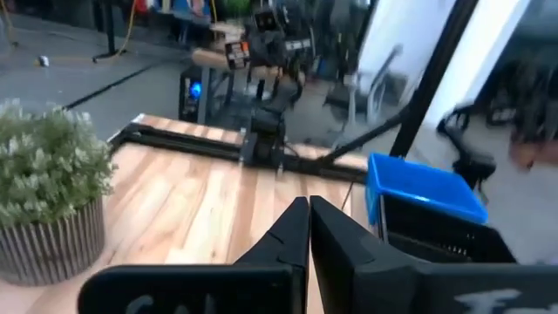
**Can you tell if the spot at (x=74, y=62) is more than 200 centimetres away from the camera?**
Yes

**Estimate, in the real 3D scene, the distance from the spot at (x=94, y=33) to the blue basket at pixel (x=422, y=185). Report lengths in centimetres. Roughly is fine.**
554

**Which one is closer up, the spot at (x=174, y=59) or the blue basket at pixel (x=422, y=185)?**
blue basket at pixel (x=422, y=185)

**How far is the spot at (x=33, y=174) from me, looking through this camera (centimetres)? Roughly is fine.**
31

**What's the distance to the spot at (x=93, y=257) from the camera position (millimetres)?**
426

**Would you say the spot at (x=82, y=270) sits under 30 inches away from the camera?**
Yes

